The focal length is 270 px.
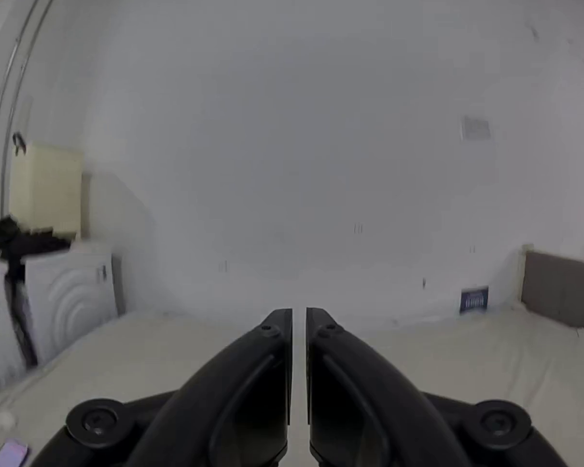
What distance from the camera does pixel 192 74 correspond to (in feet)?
4.145

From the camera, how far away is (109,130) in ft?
4.388

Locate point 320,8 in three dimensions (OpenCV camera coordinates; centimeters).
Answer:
(15.3, -124.1, 116.2)

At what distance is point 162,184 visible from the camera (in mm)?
1327

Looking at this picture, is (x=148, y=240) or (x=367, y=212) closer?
(x=367, y=212)

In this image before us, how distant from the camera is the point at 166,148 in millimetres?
1310

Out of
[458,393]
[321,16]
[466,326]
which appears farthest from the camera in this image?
[321,16]

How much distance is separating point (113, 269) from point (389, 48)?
1992 millimetres

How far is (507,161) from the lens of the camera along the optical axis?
115.6 centimetres

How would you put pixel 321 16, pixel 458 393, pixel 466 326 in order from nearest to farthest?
pixel 458 393, pixel 466 326, pixel 321 16

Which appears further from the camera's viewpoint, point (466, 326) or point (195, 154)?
point (195, 154)

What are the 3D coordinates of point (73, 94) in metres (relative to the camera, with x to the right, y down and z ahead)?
(-1.559, -0.898, 1.348)

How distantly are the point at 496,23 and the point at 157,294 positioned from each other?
8.728 ft

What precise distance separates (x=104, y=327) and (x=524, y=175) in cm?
224.7

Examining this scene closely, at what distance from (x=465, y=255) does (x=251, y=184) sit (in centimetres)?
113.6

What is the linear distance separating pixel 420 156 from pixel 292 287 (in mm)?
889

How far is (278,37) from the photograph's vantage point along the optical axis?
1202 mm

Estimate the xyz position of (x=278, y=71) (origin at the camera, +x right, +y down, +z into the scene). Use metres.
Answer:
(-0.075, -0.816, 1.221)

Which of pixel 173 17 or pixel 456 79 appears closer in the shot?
pixel 456 79

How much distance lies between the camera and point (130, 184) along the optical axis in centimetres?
134.7

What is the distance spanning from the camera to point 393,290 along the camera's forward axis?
1.270 m

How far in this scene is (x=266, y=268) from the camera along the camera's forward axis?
1.311 metres

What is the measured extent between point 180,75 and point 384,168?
121.5 centimetres
